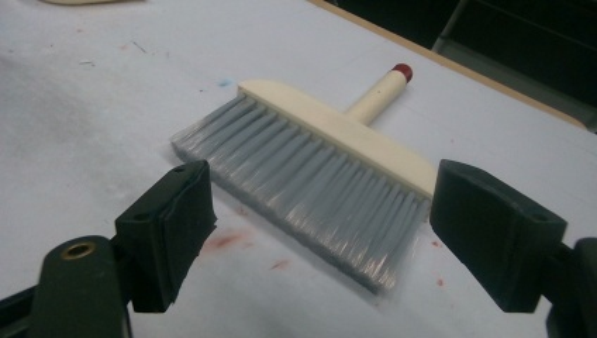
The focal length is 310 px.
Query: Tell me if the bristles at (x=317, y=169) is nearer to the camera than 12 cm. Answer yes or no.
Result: no
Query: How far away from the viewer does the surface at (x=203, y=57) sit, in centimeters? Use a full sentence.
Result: From where the picture was taken, the surface at (x=203, y=57) is about 28.1 cm away.
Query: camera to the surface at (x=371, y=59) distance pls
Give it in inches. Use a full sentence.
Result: The surface at (x=371, y=59) has a depth from the camera of 14.2 in.
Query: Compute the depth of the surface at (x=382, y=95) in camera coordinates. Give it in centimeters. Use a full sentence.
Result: The surface at (x=382, y=95) lies at roughly 26.1 cm from the camera.
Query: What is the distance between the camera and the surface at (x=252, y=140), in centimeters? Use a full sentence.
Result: The surface at (x=252, y=140) appears at a camera distance of 19.6 cm.
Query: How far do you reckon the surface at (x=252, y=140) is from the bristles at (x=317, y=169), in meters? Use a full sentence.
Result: Between the surface at (x=252, y=140) and the bristles at (x=317, y=169), the distance is 0.045 m.
